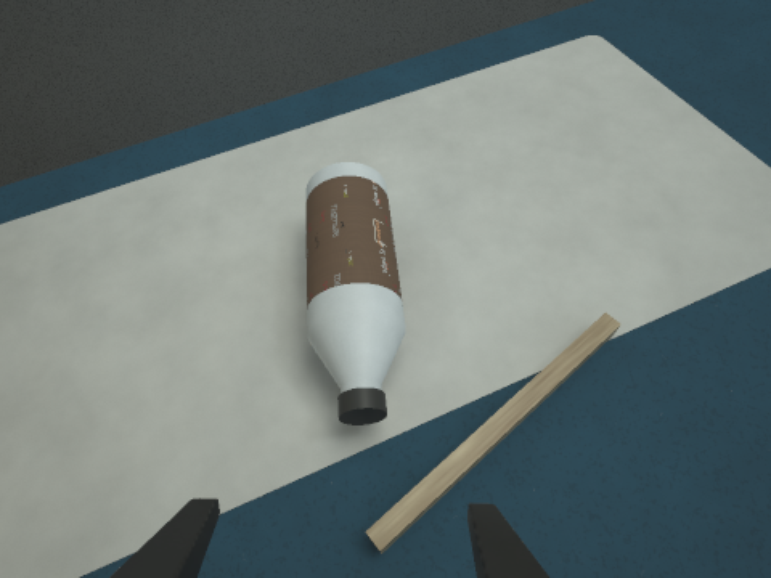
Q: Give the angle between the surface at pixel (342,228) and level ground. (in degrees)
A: Approx. 4°.
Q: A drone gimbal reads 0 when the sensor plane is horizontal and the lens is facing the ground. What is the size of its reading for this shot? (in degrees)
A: Approx. 34°.
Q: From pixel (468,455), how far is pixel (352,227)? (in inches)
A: Approx. 7 in.
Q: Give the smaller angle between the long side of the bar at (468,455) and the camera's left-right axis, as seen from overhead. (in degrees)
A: Approx. 40°.
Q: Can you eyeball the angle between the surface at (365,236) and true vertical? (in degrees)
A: Approx. 67°.
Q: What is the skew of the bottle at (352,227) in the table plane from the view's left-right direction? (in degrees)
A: Approx. 84°.
